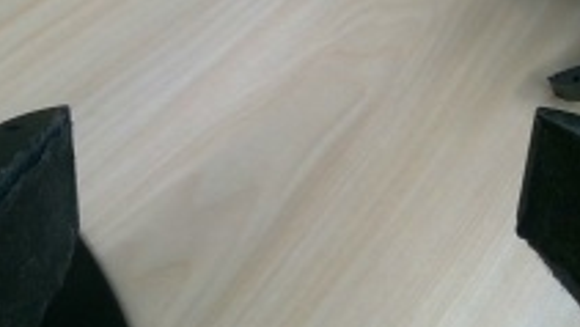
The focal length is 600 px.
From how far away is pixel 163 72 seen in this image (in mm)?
263

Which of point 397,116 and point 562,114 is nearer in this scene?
point 562,114

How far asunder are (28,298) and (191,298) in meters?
0.159

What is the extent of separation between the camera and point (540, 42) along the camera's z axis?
31.5cm

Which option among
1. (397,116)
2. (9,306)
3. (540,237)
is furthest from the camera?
(397,116)

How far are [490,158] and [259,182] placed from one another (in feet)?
0.357

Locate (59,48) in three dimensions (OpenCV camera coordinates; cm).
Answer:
(-10.4, -5.2, 25.7)

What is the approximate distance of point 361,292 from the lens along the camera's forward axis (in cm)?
24.6

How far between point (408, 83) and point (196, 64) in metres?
0.101

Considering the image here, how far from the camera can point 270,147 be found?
0.854ft

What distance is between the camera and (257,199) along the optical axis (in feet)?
0.823

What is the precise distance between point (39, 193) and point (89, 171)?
17.0cm

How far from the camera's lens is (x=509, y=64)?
0.305 m

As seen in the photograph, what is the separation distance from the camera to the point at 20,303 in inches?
2.91

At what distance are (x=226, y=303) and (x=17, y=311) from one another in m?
0.164

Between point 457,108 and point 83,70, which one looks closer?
point 83,70

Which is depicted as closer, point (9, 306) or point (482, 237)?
point (9, 306)

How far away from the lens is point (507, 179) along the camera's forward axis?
0.916ft

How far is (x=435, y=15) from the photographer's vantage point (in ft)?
1.011

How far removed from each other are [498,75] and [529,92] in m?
0.016

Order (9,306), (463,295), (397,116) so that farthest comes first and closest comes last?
(397,116)
(463,295)
(9,306)

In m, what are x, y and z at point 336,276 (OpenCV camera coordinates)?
(0.018, 0.044, 0.246)

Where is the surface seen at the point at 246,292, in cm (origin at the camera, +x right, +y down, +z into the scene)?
(-1.8, 4.9, 23.7)
